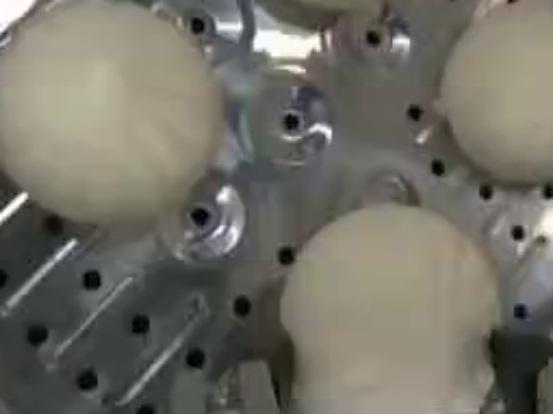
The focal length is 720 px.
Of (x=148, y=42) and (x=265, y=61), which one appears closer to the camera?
(x=148, y=42)

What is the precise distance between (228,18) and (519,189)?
139 millimetres

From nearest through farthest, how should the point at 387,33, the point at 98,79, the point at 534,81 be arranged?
1. the point at 98,79
2. the point at 534,81
3. the point at 387,33

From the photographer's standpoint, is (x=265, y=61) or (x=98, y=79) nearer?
(x=98, y=79)

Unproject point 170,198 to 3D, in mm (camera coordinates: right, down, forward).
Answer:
(-35, -3, 249)

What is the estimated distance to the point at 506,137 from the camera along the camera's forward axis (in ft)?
0.890

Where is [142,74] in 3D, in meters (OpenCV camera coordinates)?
(-0.041, -0.041, 0.230)

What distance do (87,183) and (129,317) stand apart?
0.053 meters

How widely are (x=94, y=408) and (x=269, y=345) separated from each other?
0.207 feet

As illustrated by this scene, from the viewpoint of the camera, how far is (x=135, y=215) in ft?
0.817

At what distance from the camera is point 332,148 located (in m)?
0.284

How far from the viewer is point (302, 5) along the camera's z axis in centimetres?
28.8

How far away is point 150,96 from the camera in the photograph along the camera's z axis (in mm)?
231

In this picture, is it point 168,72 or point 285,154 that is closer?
point 168,72

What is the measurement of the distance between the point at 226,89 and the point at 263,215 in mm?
50

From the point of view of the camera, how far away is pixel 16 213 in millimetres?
256

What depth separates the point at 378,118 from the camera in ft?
0.951

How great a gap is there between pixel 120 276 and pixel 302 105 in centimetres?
9.4

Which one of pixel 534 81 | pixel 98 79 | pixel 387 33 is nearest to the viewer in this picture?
pixel 98 79

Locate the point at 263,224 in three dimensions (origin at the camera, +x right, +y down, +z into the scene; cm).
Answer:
(-0.4, 0.6, 27.4)

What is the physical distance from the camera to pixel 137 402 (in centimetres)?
25.7

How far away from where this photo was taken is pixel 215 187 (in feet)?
0.892

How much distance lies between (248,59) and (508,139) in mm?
106
